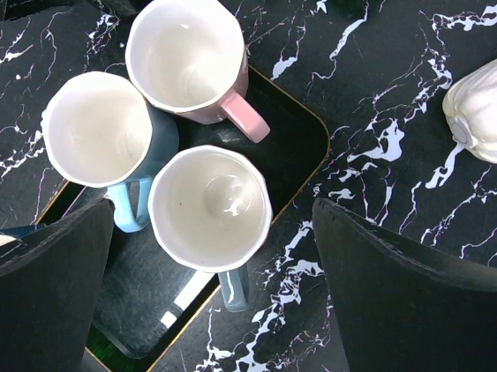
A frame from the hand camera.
Prompt: If the photo were cut vertically halfway between the blue cup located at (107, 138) and the handle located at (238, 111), would the blue cup be on the right or left piece? Answer in JSON.
Response: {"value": "left"}

Prompt: If a laser pointer held at the blue cup put its dot on the handle, in which direction across the image was it shining, left or right? Answer in JSON.
Response: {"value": "right"}

